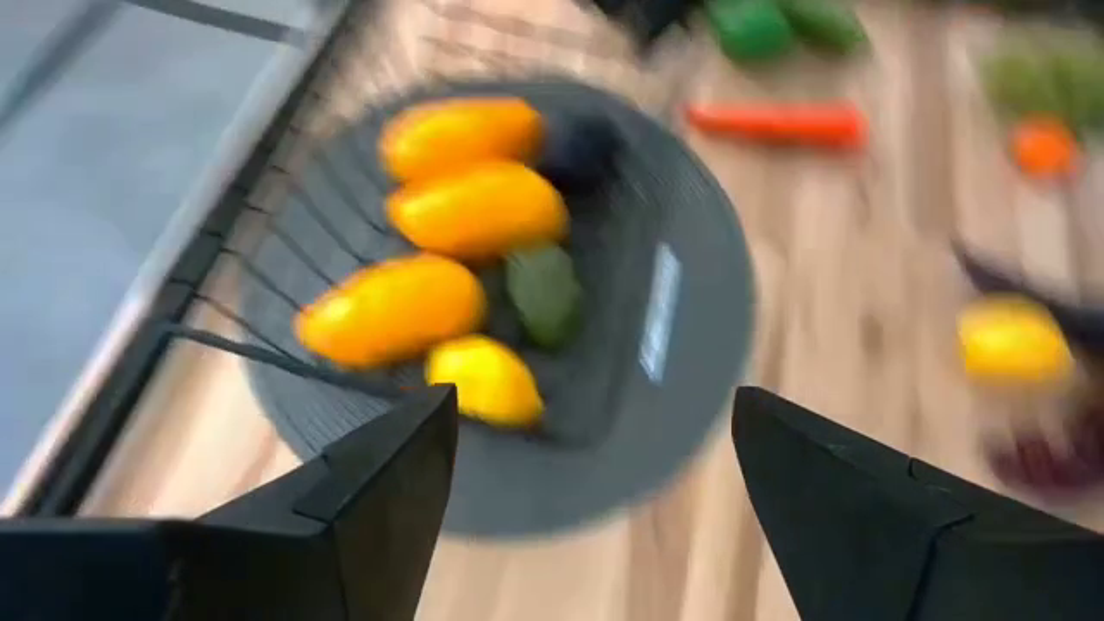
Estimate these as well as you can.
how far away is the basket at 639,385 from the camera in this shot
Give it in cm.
37.5cm or so.
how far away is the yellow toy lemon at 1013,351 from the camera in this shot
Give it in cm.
36.2cm or so.
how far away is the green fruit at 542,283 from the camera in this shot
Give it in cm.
35.1cm or so.
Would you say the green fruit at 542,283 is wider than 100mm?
Nope
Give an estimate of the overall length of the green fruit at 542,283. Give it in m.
I'd put the green fruit at 542,283 at 0.064m.
